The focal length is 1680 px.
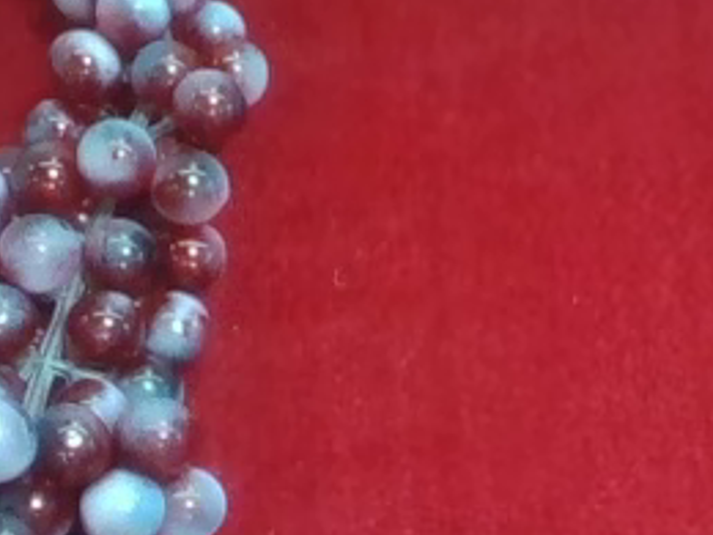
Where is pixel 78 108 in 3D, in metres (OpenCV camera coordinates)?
(-0.071, -0.041, 0.436)

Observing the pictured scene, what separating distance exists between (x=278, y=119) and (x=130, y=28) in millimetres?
58

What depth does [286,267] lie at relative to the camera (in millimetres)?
442

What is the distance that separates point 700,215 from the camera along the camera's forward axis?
0.447 m

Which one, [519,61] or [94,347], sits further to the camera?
[519,61]

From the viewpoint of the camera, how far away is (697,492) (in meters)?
0.399

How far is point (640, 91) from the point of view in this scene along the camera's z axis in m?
0.473

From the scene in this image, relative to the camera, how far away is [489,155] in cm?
46.2

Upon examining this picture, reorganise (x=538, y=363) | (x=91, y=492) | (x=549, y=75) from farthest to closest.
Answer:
(x=549, y=75) → (x=538, y=363) → (x=91, y=492)

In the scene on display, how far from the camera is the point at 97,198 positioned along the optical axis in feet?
1.361

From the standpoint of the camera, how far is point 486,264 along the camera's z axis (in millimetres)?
440

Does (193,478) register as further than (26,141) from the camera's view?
No

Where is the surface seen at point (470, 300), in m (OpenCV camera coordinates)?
(0.029, 0.009, 0.434)

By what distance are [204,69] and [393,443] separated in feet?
0.355

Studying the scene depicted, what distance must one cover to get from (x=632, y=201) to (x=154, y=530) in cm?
16.0

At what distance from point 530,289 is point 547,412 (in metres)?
0.037

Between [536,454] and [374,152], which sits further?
[374,152]

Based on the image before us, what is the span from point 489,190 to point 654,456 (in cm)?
9.1

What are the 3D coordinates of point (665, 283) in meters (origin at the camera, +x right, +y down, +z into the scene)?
(0.080, 0.004, 0.435)

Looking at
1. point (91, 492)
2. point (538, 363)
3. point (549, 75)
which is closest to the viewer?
point (91, 492)

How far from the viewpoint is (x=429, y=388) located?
419mm

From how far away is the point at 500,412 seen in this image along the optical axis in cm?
41.4

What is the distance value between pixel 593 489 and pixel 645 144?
0.109 meters
